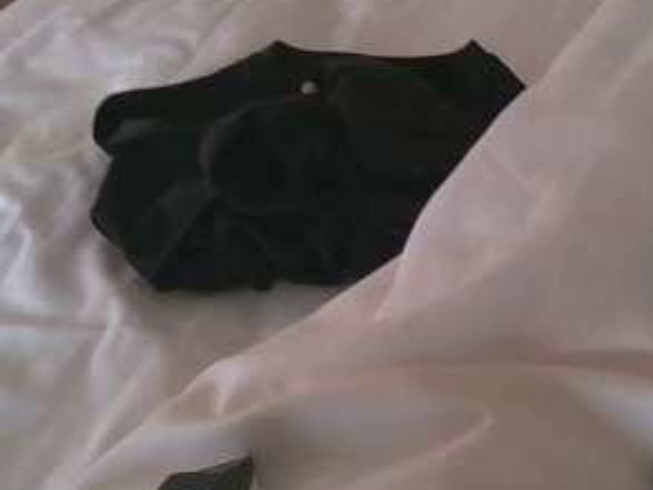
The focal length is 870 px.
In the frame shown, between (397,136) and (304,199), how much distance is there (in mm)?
73

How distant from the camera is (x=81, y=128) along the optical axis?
75.7 cm

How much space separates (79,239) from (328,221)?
18.3 cm

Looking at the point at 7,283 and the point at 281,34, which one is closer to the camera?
the point at 7,283

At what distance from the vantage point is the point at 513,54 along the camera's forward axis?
695 mm

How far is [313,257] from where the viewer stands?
0.516 m

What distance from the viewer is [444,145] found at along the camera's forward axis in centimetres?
55.2

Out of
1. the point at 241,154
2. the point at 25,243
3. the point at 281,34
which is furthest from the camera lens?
the point at 281,34

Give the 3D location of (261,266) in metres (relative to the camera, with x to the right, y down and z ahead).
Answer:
(-0.038, 0.013, 0.534)

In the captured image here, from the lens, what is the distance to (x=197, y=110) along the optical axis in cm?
66.4

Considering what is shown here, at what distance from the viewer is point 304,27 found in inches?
32.30

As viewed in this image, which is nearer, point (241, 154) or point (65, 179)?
point (241, 154)

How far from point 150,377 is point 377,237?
15.1cm

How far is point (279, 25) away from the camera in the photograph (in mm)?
828

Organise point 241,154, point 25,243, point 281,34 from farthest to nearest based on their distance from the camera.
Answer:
point 281,34 > point 25,243 > point 241,154

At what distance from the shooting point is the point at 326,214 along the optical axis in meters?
0.524

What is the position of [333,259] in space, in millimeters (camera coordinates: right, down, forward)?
(5, 9, 506)

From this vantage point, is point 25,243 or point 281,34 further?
point 281,34

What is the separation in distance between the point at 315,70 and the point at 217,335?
0.287 m

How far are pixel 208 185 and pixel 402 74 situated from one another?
0.499 ft

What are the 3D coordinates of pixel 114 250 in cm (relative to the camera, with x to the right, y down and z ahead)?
(-13.5, 0.4, 58.2)

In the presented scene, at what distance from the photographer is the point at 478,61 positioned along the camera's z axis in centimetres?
68.4

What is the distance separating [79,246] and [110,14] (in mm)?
438
